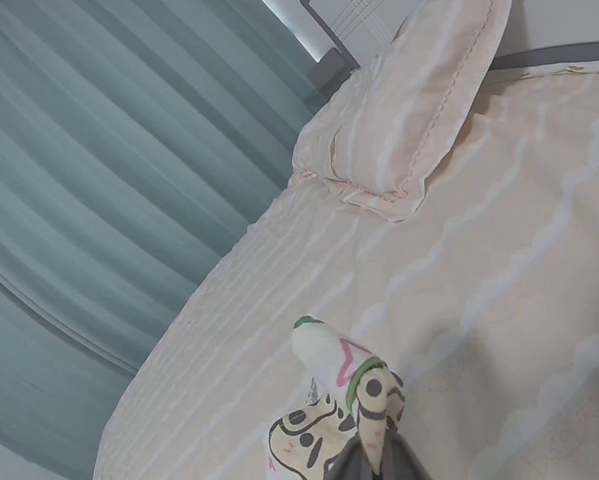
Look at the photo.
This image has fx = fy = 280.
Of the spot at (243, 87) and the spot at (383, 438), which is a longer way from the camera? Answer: The spot at (243, 87).
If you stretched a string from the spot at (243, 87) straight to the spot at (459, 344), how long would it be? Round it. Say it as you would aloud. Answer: One hundred thirty-two centimetres.
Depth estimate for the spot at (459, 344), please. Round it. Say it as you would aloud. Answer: Fifteen centimetres.
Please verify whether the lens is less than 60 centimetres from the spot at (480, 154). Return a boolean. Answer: True
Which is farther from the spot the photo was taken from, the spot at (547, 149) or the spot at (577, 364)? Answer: The spot at (547, 149).
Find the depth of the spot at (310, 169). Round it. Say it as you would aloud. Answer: Sixty-nine centimetres.
